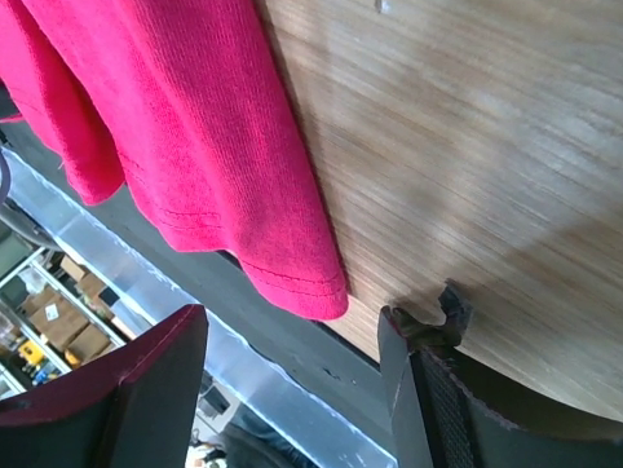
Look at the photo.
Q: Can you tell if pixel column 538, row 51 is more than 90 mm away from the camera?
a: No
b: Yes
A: a: No
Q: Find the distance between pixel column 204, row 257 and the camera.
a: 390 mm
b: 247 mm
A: b: 247 mm
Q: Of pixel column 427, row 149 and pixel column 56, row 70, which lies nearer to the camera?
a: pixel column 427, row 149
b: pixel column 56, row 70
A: a: pixel column 427, row 149
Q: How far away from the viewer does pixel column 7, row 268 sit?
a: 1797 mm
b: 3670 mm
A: b: 3670 mm
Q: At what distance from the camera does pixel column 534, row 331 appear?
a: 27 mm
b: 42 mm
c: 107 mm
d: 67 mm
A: c: 107 mm
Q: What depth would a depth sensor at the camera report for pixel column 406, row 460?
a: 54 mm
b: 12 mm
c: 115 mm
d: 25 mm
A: c: 115 mm
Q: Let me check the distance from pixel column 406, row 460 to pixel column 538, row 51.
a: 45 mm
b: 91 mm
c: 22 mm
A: b: 91 mm
